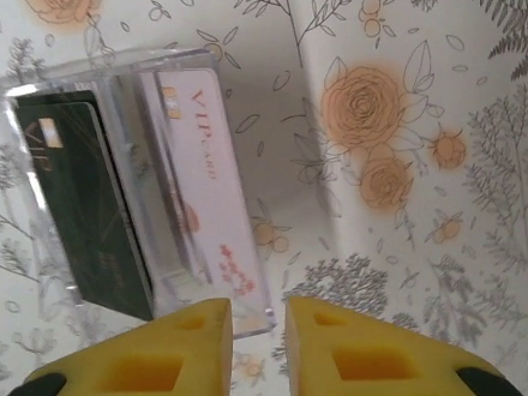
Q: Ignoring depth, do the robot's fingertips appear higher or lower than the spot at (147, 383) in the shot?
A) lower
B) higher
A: B)
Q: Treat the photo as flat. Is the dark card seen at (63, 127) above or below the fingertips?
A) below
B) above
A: B)
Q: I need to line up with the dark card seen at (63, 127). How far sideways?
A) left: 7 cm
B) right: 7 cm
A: A)
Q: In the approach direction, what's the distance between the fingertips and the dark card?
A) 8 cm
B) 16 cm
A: A)
